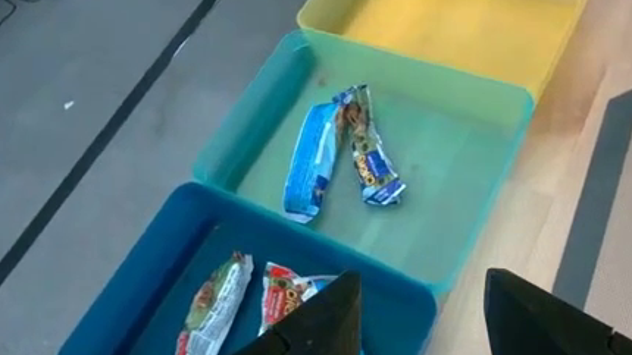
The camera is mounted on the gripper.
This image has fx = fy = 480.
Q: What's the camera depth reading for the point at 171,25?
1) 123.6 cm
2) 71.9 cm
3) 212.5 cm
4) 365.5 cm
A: 3)
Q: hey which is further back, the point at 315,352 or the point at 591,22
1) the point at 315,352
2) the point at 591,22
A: 2)
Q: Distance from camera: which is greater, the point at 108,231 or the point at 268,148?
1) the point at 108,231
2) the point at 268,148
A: 1)
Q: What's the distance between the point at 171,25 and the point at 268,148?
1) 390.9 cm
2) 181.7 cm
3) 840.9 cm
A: 2)
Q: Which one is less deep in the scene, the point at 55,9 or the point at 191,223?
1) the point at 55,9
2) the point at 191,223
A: 2)
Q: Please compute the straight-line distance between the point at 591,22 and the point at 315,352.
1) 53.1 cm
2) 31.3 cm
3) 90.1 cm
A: 1)
